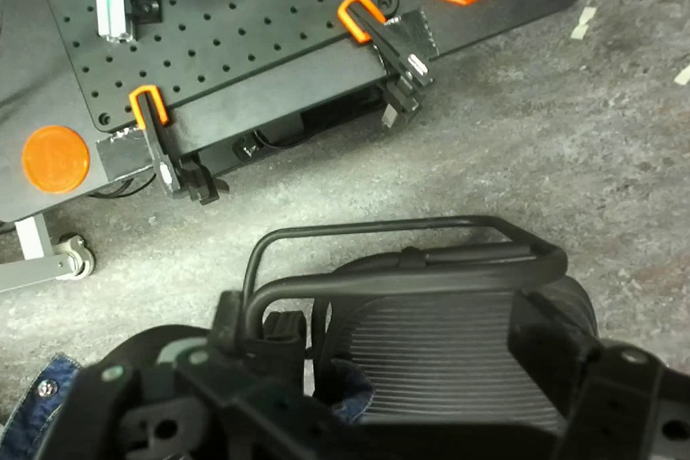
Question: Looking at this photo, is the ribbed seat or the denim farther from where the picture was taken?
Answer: The ribbed seat.

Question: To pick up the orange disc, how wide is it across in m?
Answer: Approximately 0.071m.

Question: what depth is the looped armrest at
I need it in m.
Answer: Approximately 0.543m.

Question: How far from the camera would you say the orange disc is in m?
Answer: Approximately 0.496m.

